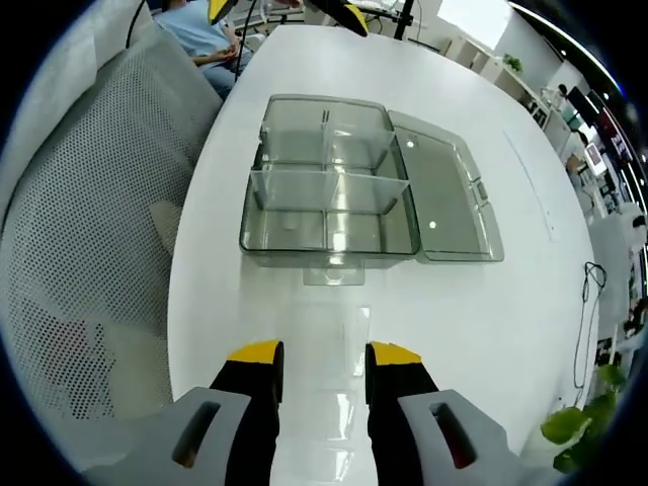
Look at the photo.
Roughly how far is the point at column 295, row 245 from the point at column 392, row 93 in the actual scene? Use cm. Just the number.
29.6
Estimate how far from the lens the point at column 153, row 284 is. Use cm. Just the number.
14.3
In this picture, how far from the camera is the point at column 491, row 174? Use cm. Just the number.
23.9
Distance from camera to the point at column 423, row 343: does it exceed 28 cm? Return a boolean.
False
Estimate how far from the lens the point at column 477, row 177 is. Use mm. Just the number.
188
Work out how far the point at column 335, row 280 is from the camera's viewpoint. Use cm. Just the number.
12.4
